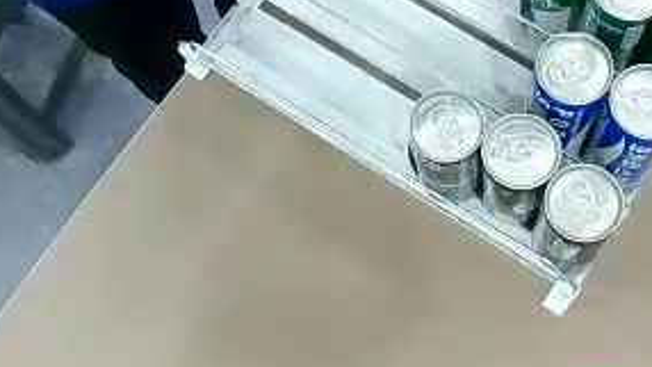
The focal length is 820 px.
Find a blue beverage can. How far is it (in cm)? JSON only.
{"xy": [573, 64], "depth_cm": 52.0}
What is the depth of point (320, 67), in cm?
69.1
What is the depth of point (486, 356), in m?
0.607
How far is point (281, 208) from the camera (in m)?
0.664
